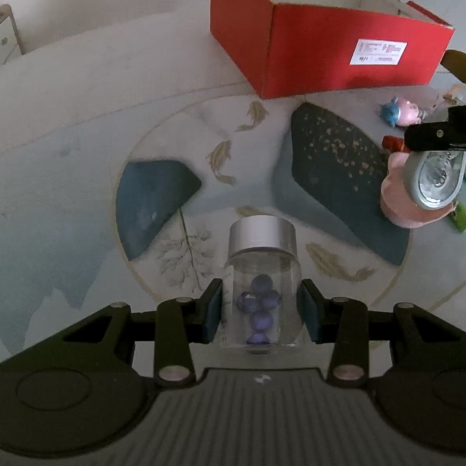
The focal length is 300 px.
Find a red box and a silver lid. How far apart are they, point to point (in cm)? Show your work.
Red box: pixel (292, 28), depth ≈ 23.1 cm
Silver lid: pixel (252, 232), depth ≈ 14.1 cm
Gap across the image ≈ 18.0 cm
Depth gap = 23.1 - 14.1 = 9.0 cm
Distance = √(gap across the image² + depth gap²) = √(18.0² + 9.0²) = 20.1 cm
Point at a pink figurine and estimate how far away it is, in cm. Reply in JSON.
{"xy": [400, 112], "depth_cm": 27.6}
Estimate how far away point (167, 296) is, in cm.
18.1
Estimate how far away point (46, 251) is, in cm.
18.7
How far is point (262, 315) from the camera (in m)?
0.121
